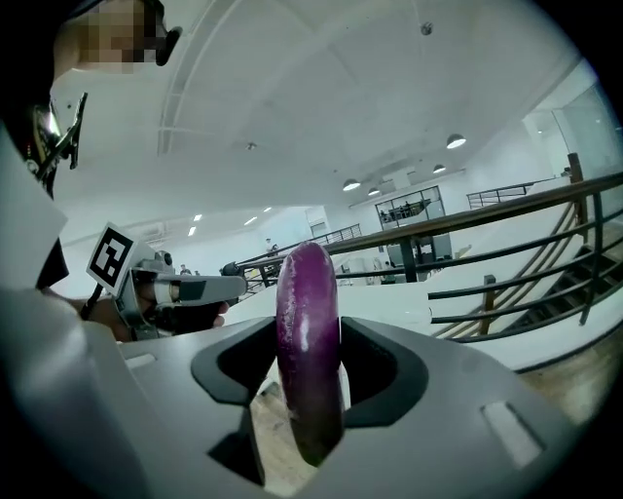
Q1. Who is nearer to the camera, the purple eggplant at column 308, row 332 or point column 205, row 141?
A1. the purple eggplant at column 308, row 332

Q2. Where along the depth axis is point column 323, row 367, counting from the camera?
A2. about 0.09 meters

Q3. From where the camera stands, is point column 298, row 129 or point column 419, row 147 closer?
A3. point column 298, row 129

